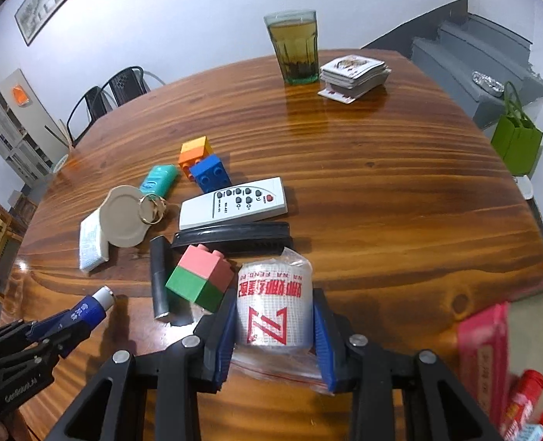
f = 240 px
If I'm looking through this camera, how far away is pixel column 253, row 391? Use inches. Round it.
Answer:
The depth is 5 in.
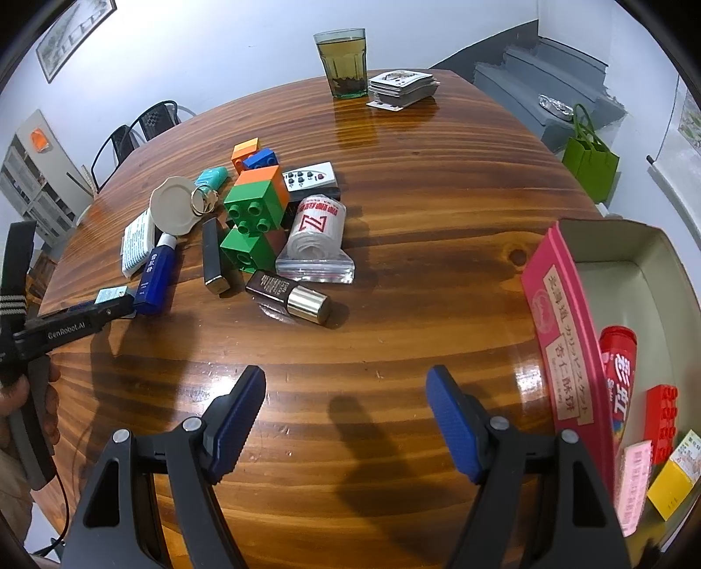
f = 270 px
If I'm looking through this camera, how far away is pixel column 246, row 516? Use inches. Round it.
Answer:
The depth is 5 in.
